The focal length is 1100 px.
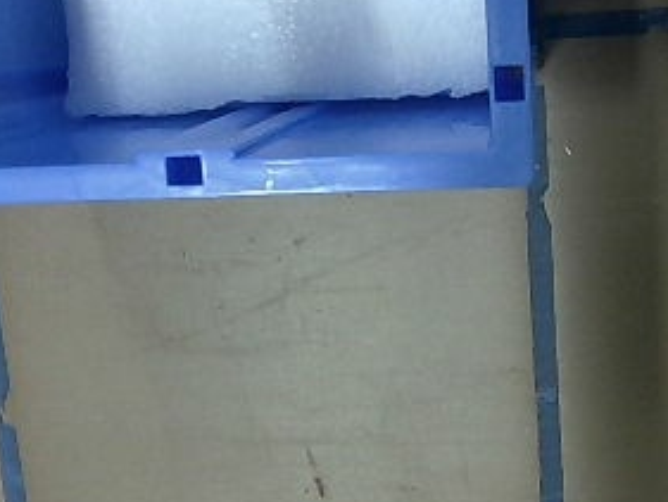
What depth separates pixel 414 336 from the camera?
47.2 centimetres

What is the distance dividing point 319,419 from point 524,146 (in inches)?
8.58

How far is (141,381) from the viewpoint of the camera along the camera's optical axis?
1.640 ft

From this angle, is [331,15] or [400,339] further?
[400,339]

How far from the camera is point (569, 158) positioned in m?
0.443

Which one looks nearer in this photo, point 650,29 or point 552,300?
point 650,29

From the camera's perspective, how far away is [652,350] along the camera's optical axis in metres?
0.454

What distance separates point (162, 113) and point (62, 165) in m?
0.102

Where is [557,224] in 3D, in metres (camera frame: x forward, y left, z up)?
(0.450, -0.092, 0.011)

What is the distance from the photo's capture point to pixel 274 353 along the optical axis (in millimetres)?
486

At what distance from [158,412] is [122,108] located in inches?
5.55

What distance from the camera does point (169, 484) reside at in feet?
1.668

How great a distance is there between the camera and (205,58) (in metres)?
0.428

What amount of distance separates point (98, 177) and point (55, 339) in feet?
0.610

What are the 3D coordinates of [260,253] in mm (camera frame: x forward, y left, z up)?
(477, 31, -1)

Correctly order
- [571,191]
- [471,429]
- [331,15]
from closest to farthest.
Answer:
[331,15] < [571,191] < [471,429]

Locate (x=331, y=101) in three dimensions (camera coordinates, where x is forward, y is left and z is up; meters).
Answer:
(0.424, 0.001, 0.057)

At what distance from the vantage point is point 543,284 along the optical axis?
0.457 metres

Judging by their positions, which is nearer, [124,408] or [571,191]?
[571,191]

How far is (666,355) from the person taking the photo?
0.454 m

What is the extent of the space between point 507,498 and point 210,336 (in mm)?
148

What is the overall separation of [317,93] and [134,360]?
0.502 feet

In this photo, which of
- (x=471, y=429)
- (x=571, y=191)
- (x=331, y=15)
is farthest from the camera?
(x=471, y=429)
